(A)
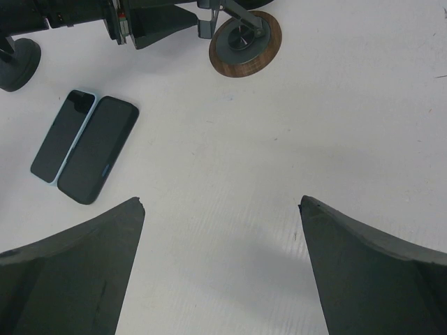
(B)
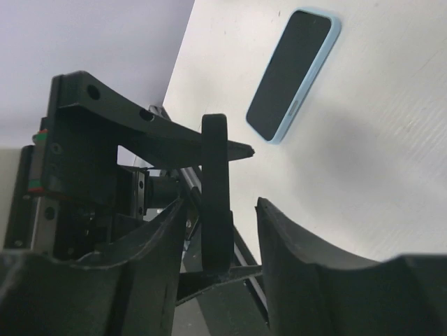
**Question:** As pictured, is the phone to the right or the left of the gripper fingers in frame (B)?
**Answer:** right

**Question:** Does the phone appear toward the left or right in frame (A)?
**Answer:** left

